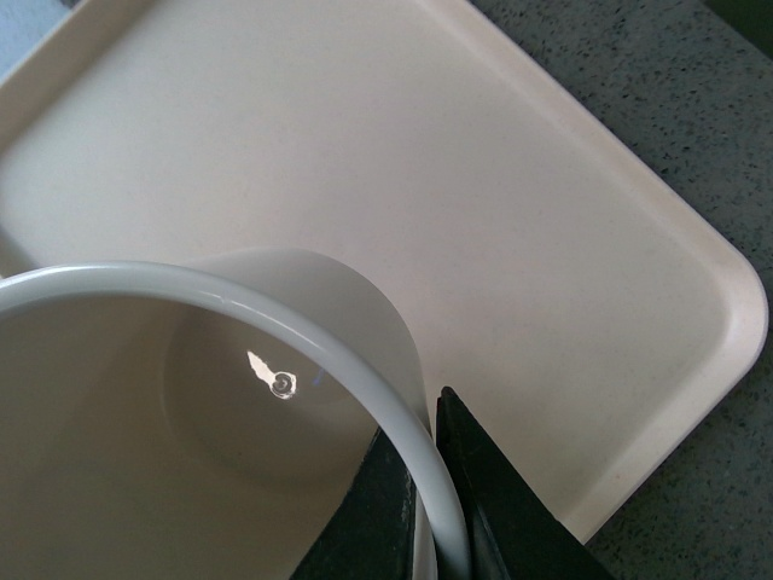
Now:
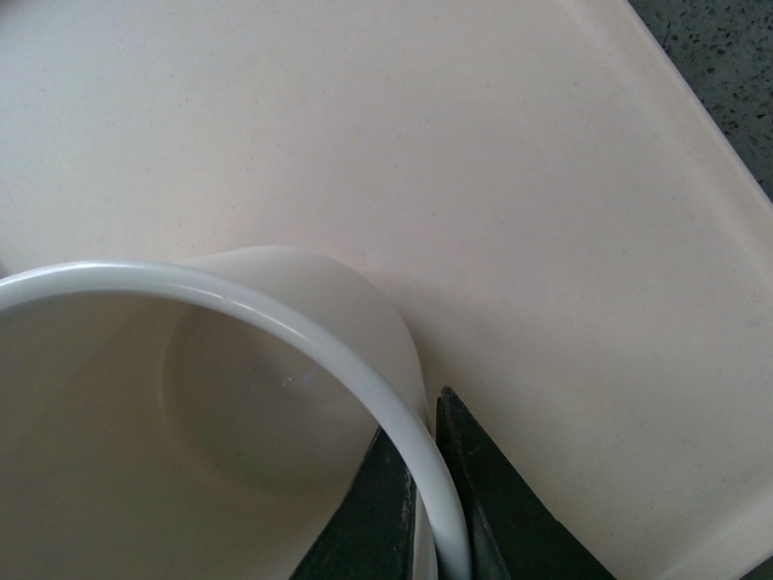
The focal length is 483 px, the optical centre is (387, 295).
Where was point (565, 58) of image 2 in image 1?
[470, 78]
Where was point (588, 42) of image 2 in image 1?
[485, 64]
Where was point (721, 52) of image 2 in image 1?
[586, 55]
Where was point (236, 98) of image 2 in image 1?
[230, 146]
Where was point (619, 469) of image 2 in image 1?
[568, 382]
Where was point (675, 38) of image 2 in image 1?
[550, 50]
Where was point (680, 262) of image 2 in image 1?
[585, 214]
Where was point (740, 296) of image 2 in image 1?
[637, 232]
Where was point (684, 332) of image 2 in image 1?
[599, 267]
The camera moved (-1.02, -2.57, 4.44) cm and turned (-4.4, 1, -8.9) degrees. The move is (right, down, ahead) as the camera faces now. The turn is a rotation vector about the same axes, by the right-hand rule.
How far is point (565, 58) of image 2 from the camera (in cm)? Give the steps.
Same point in image 1: (470, 78)
Lens distortion: small
Corrected for the turn = (470, 78) rotated by (4.4, -1, 8.9) degrees = (501, 48)
Shift in x = 501 − 565 = -64 px
Pixels from centre = 501 − 387 = 114 px
Depth = (focal length × move right − pixels from centre × move ahead) ÷ shift = (483 × (-1.02) − 114 × 4.44) ÷ (-64) = (-492.66 − 506.16) ÷ (-64) = -998.82 ÷ (-64) = 15.6 cm
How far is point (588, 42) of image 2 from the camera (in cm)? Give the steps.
Same point in image 1: (485, 64)
Lens distortion: small
Corrected for the turn = (485, 64) rotated by (4.4, -1, 8.9) degrees = (519, 36)
Shift in x = 519 − 588 = -69 px
Pixels from centre = 519 − 387 = 132 px
Depth = (focal length × move right − pixels from centre × move ahead) ÷ shift = (483 × (-1.02) − 132 × 4.44) ÷ (-69) = (-492.66 − 586.08) ÷ (-69) = -1078.74 ÷ (-69) = 15.6 cm
